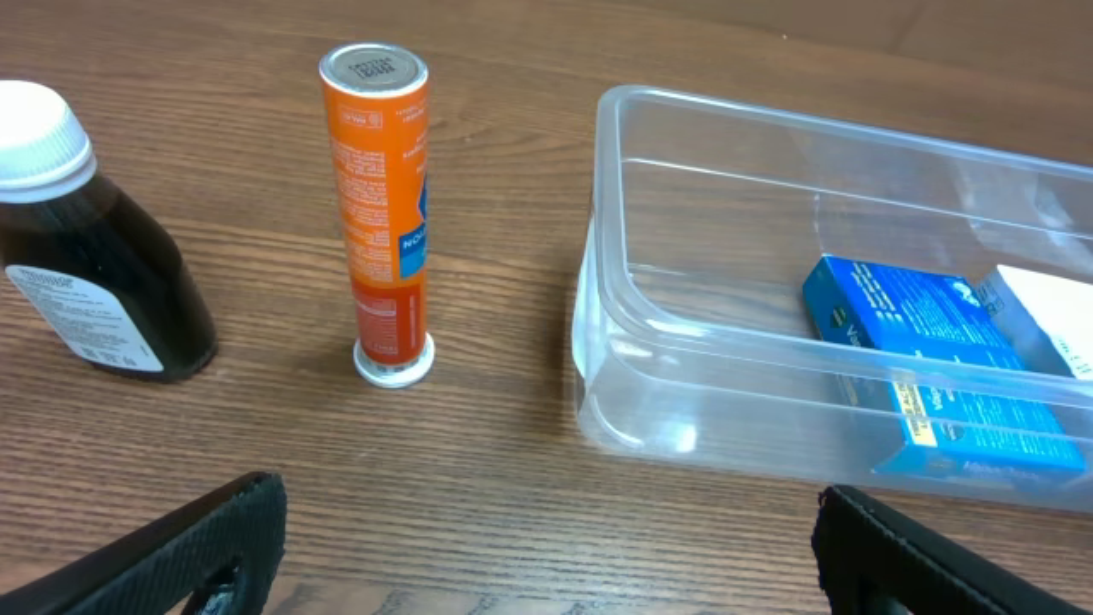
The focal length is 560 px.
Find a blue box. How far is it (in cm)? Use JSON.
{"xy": [885, 308], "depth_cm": 26.4}
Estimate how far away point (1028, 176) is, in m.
0.253
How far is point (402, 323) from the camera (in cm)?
21.1
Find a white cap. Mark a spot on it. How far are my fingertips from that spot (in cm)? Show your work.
Where the fingertips would meet: at (543, 505), depth ≈ 9.5 cm
White cap: at (46, 156), depth ≈ 14.9 cm
Ahead = object depth − fingertip depth = 14.9 − 9.5 = 5.4 cm
Right of the fingertips ≈ -13.5 cm
Down from the fingertips ≈ -7.5 cm
Total distance = √(ahead² + right² + down²) = √(5.4² + (-13.5)² + (-7.5)²) = 16.4 cm
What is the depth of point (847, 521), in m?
0.085
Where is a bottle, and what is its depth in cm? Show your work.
Position in the image: (89, 255)
Opposite edges: (19, 288), (132, 200)
Span in pixels = √((132 − 19)² + (288 − 200)²) = 143 px
Actual span ≈ 4.5 cm
Depth = focal length × actual span ÷ span in pixels = 560 × 4.5 ÷ 143 = 17.6 cm
